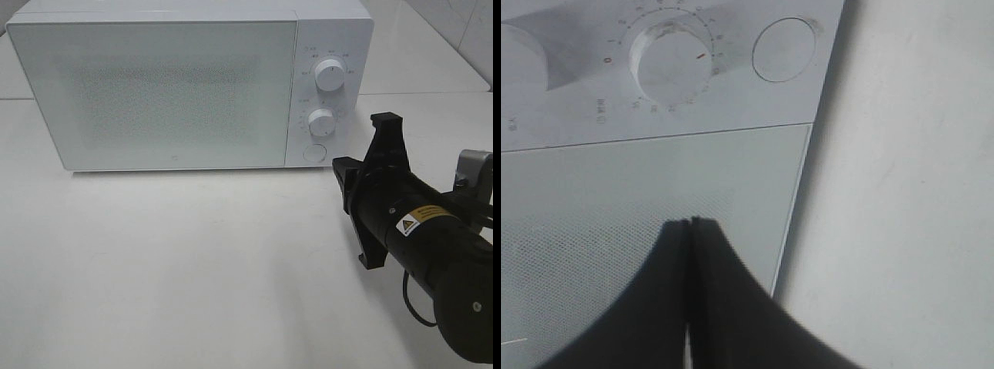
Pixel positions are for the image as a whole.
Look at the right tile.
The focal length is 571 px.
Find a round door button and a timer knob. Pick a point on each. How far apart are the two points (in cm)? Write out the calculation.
Round door button: pixel (786, 50), depth ~ 26.2 cm
Timer knob: pixel (669, 59), depth ~ 23.4 cm
Difference in the image plane ~ 5.3 cm
Depth difference = 26.2 - 23.4 = 2.8 cm
Straight-line distance = sqrt(difference in the image plane**2 + depth difference**2) = sqrt(5.3**2 + 2.8**2) = 6.0 cm
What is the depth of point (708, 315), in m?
0.081
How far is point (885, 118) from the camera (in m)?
0.271
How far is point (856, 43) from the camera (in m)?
0.285
